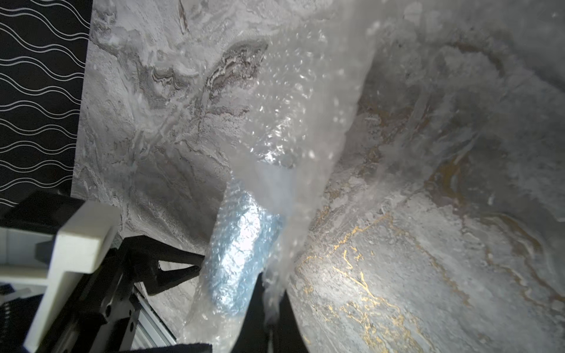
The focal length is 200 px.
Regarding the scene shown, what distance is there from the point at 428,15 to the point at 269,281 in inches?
7.87

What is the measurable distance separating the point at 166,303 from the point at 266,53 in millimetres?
355

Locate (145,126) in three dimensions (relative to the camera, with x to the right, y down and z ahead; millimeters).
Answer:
(-206, -70, 315)

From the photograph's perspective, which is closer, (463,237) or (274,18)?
(463,237)

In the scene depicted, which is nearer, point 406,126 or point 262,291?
point 262,291

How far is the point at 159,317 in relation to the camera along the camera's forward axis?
310mm

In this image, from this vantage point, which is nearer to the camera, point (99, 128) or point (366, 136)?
point (366, 136)

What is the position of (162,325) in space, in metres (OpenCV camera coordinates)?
(-0.174, 0.219, 0.306)

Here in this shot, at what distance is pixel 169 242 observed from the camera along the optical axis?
0.291m

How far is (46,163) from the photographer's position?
1.590ft

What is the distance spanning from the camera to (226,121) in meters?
0.235

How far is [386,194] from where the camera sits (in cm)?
16.0

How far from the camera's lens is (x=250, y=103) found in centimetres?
21.9

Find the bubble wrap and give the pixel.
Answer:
(293,122)

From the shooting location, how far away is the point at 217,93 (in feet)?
0.790

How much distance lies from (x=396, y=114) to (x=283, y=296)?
151 mm

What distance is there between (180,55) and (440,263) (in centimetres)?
35.2

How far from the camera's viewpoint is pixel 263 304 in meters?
0.073
